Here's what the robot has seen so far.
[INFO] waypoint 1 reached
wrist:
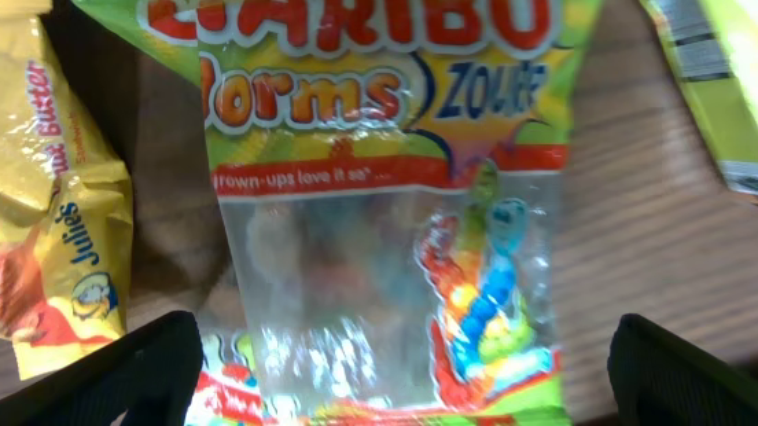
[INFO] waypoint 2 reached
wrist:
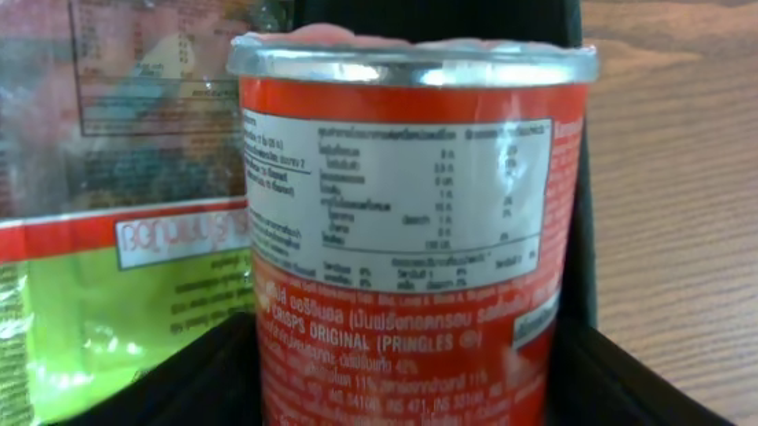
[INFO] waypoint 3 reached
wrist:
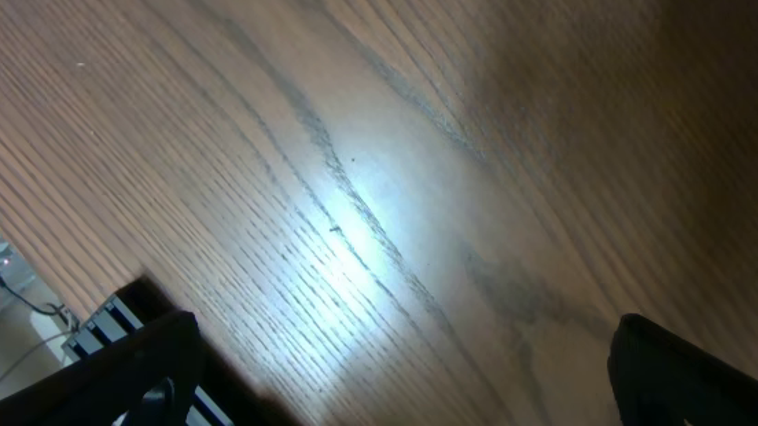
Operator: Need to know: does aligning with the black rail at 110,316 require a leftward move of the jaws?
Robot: Yes
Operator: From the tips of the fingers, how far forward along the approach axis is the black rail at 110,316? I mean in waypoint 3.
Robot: Around 0.123 m
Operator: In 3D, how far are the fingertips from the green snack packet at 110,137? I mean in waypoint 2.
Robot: Around 0.088 m
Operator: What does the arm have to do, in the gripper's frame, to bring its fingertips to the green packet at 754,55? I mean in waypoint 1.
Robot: Right: 0.097 m, up: 0.050 m, forward: 0.053 m
